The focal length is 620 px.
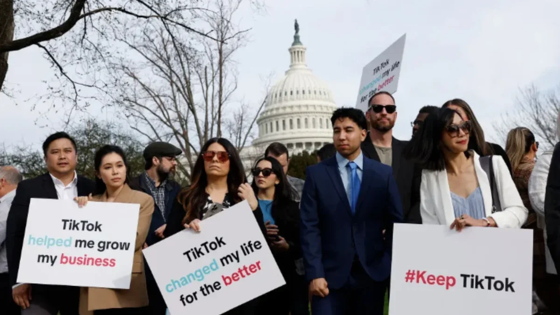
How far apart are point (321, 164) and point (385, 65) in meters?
3.81

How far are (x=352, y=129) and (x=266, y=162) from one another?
5.43ft

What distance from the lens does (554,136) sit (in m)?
24.7

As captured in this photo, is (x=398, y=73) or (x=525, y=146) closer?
(x=525, y=146)

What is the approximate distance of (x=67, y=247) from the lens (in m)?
4.55

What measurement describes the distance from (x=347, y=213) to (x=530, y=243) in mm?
1178

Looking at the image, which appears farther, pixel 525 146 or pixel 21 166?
pixel 21 166

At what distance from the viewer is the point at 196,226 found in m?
4.15

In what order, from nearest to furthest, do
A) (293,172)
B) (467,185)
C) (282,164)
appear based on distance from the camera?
(467,185) → (282,164) → (293,172)

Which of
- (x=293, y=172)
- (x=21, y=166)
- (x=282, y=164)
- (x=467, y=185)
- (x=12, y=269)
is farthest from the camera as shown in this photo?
(x=293, y=172)

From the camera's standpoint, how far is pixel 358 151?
4363mm

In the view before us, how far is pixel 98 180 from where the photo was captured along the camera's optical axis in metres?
4.88

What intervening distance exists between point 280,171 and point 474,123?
1958 millimetres

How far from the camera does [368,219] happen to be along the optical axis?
4172 mm

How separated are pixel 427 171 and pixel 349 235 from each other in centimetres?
67

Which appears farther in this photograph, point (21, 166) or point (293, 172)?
point (293, 172)

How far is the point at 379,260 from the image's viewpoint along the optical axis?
4.15m

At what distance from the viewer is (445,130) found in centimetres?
397

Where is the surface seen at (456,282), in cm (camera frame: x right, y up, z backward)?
(103, -73, -362)

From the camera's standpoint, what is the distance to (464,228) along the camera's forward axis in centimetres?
363

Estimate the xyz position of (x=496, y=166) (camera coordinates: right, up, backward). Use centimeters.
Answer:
(137, -6, -392)

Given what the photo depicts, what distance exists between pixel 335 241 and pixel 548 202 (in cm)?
137

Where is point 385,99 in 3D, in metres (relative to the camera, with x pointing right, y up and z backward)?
(0.90, 0.50, -5.32)
